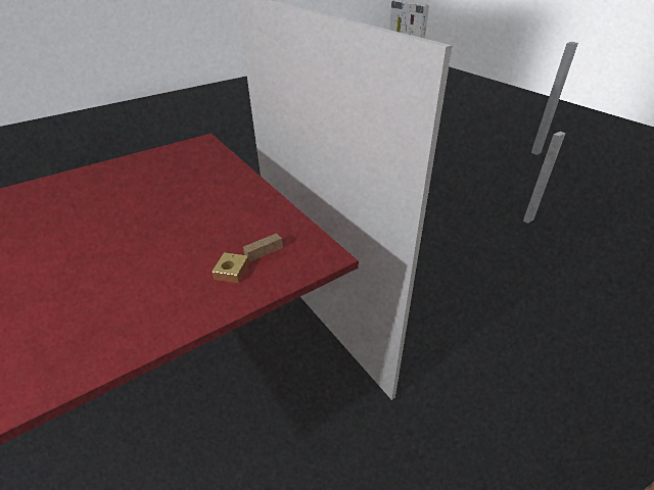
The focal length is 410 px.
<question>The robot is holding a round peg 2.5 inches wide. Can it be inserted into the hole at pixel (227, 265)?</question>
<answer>no</answer>
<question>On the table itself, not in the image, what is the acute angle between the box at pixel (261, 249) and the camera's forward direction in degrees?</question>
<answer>56°</answer>
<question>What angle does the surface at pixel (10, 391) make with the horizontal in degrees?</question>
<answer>0°</answer>
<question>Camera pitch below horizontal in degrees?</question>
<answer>39°</answer>
